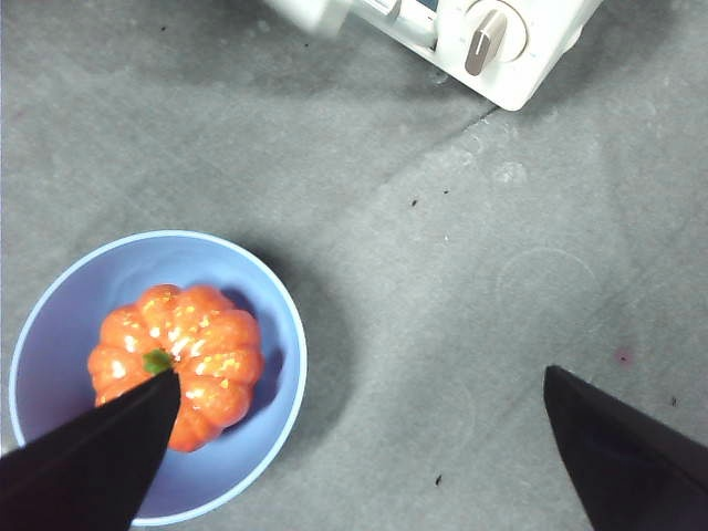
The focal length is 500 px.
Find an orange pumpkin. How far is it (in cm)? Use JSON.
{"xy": [190, 331], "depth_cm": 23.8}
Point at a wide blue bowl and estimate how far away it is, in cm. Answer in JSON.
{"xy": [50, 382], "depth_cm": 24.3}
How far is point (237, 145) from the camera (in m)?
0.327
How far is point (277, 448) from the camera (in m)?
0.231
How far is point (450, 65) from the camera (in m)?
0.311
